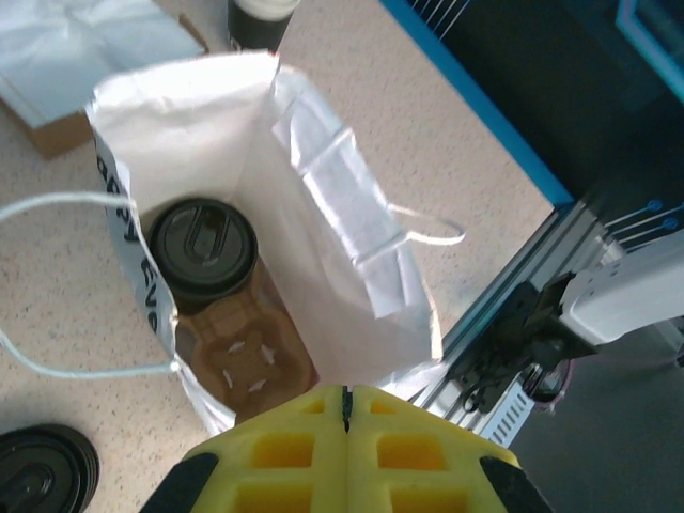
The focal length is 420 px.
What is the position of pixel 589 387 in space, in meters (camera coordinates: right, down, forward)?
(0.354, 0.188, 0.589)

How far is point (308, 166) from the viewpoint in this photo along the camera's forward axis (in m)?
0.278

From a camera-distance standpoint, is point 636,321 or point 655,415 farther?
point 655,415

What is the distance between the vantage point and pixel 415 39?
0.695 m

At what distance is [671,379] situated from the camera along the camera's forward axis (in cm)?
65.0

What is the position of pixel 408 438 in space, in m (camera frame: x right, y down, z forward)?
(0.011, 0.030, 0.069)

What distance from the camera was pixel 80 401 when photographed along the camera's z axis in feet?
1.244

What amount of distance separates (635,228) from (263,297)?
2.004 ft

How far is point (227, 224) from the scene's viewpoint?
1.134ft

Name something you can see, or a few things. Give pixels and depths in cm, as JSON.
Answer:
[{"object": "takeout coffee", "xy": [204, 249], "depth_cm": 33.4}, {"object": "red-and-white paper bag", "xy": [342, 204], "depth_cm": 27.1}, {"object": "brown pulp cup carrier", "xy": [251, 364], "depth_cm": 43.8}]

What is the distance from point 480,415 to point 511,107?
498mm

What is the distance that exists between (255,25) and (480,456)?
1.744 feet

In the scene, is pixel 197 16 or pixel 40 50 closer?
pixel 40 50

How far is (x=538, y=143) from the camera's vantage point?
0.702m

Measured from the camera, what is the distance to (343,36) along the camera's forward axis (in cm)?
63.2

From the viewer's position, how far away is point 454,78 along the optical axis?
0.698 m

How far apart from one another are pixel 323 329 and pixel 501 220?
38.4 centimetres
